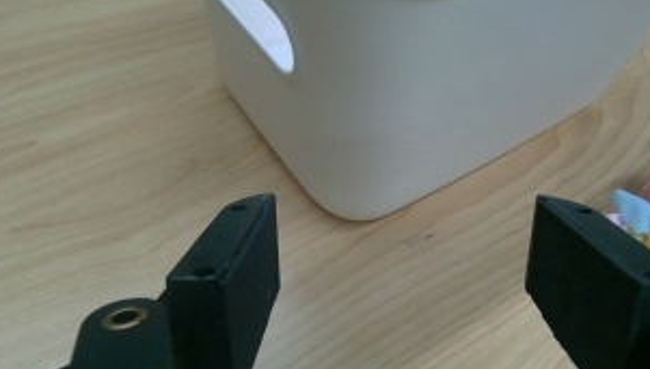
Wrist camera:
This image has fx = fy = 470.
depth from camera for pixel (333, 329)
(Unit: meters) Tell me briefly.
Pixel (333, 329) is at a depth of 0.227 m.
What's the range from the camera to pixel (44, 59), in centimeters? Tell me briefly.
Along the camera's viewing axis, pixel (44, 59) is 33.2 cm out.
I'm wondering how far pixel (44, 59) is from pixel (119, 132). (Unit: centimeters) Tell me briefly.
Straight-line distance, pixel (119, 132) to pixel (44, 59): 9.1 cm.
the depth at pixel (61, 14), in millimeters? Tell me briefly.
In this image, the depth of pixel (61, 14) is roughly 364 mm.
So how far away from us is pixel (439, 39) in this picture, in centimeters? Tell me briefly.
Seen from the camera, pixel (439, 39) lies at a depth of 16.4 cm.
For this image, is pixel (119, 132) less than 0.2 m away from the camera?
nope
